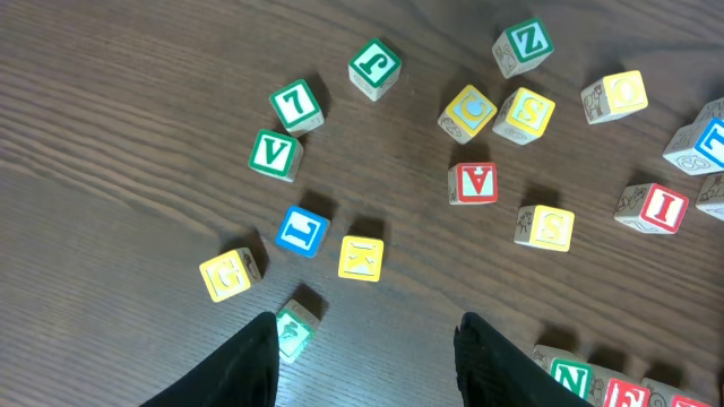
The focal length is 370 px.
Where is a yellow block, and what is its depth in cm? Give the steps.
Location: (363, 249)
Endpoints: (358, 280), (364, 237)
Size in pixels = sqrt((364 - 358)^2 + (280 - 237)^2) = 43 px
Real size ≈ 3.1 cm
Depth = focal length * real size / size in pixels = 370 * 3.1 / 43 = 26.7 cm
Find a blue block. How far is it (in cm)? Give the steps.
Location: (302, 231)
Endpoints: (282, 223), (321, 240)
Size in pixels = sqrt((321 - 282)^2 + (240 - 223)^2) = 43 px
Real size ≈ 3.1 cm
Depth = focal length * real size / size in pixels = 370 * 3.1 / 43 = 26.7 cm
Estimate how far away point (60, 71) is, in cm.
30.4
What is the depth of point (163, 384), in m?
0.289
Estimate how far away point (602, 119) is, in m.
0.290
